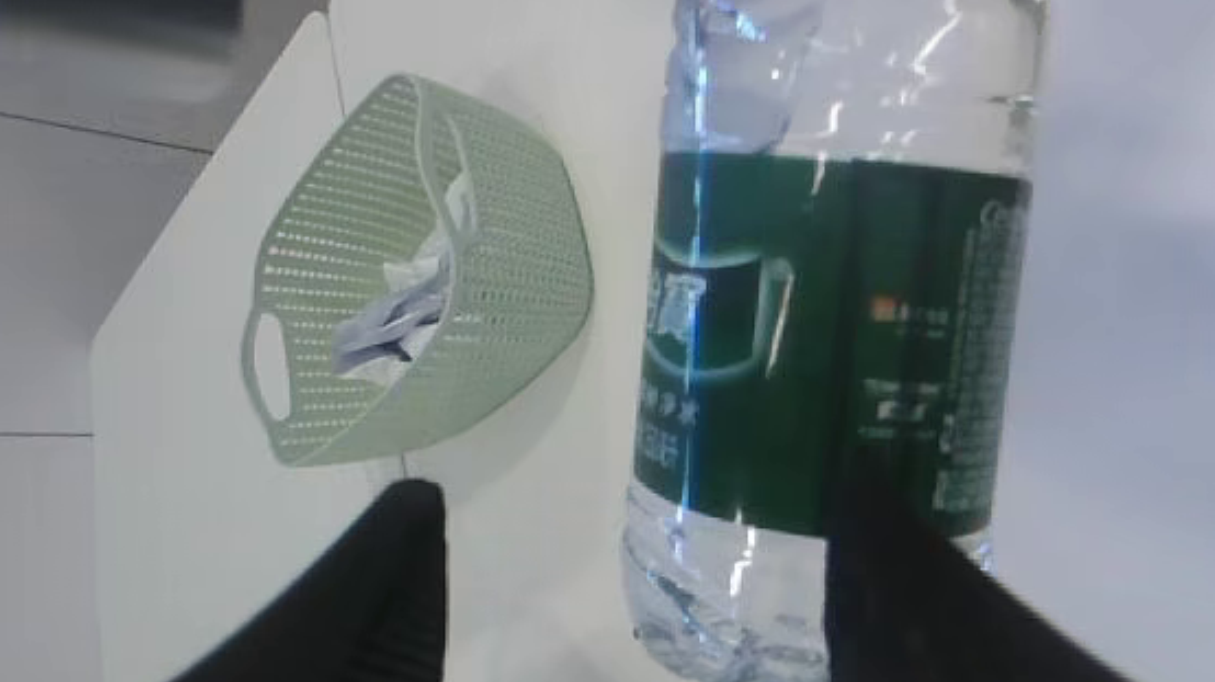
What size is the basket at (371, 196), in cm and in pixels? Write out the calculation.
Actual size ≈ 22.6 cm
Edges: (265, 423), (546, 143)
Apparent size = √((546 - 265)² + (423 - 143)²) = 397 px
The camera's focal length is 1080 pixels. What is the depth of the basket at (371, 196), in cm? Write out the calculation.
Depth = focal length × actual size / apparent size = 1080 × 22.6 / 397 = 61.5 cm
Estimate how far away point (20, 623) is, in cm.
102.7
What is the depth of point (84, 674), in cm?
103.9
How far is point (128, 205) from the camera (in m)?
1.313
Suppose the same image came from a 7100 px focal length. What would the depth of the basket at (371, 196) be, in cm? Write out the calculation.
Depth = focal length × actual size / apparent size = 7100 × 22.6 / 397 = 404.2 cm
